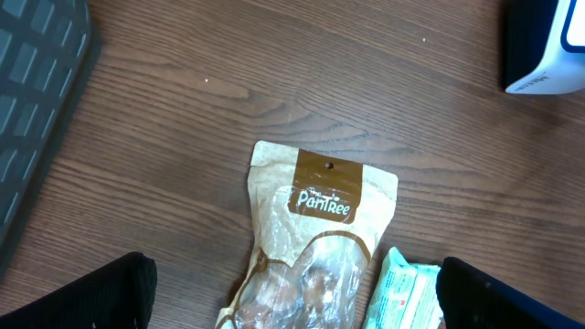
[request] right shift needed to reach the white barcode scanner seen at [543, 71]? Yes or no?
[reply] Yes
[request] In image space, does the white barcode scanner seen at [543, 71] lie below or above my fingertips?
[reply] Above.
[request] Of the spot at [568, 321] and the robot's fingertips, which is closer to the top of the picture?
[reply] The robot's fingertips.
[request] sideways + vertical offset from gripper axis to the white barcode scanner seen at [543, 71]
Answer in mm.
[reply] Right by 242 mm and up by 28 mm.
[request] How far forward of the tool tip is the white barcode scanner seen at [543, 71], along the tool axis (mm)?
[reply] About 225 mm.
